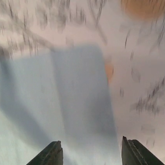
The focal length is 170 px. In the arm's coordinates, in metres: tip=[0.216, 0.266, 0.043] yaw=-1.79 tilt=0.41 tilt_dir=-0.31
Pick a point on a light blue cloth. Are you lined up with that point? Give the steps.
Light blue cloth: at (25, 113)
Where the gripper would land: (94, 131)
Gap right in the image ~ -0.056 m
Gap up in the image ~ 0.016 m
Image right, in the arm's axes = (cos(yaw), sin(yaw)) = (cos(-1.79), sin(-1.79)) = (-0.217, -0.976)
Image up, in the arm's axes = (-sin(yaw), cos(yaw)) = (0.976, -0.217)
Move = gap right * image right + gap up * image up = -0.056 * (-0.217, -0.976) + 0.016 * (0.976, -0.217) = (0.028, 0.051) m
New position = tip + move = (0.216, 0.266) + (0.028, 0.051) = (0.244, 0.317) m
Distance to move = sqrt(0.028**2 + 0.051**2) = 0.058 m
Lined up (within 0.02 m)? 0.058 >= 0.02, so no
